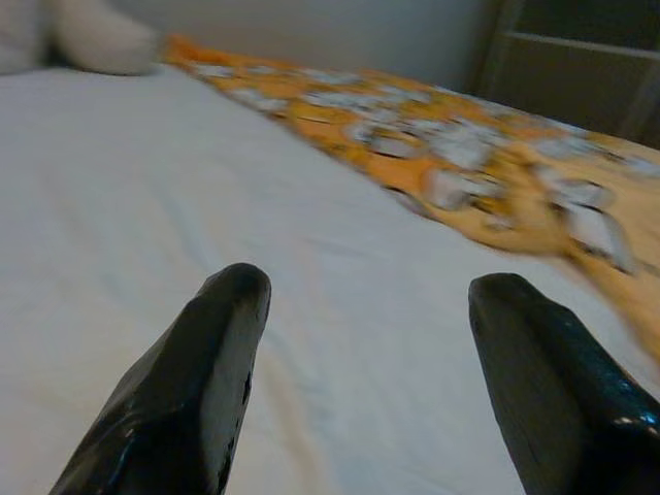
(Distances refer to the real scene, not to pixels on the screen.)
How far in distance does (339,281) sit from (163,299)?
14.2 cm

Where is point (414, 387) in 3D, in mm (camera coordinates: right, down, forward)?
(52, 92, 280)

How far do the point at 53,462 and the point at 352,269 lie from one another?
249 mm

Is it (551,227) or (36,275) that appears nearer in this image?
(36,275)

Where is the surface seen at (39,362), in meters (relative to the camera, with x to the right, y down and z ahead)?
(-0.177, 0.067, 0.246)

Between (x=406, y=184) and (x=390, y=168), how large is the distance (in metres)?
0.047

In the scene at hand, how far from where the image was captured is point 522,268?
42.7cm

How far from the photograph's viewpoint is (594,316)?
380mm

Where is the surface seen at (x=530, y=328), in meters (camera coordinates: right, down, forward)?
(0.035, 0.014, 0.075)

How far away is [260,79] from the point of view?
0.918 metres

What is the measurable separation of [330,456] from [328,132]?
1.811ft

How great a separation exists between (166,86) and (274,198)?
0.491 metres

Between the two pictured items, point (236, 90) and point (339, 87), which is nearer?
point (236, 90)

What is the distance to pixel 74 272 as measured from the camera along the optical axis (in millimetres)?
316

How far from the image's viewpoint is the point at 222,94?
813 mm

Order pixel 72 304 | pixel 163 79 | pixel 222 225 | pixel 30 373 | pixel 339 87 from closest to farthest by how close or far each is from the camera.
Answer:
pixel 30 373
pixel 72 304
pixel 222 225
pixel 163 79
pixel 339 87

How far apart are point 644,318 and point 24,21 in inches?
44.22

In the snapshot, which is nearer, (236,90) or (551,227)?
(551,227)

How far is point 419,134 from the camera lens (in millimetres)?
731

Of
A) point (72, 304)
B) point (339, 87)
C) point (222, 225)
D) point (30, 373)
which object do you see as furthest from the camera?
point (339, 87)

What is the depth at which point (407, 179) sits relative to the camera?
0.564 meters

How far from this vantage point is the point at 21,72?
81.9 centimetres

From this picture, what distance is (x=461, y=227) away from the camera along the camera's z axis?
47.7 cm
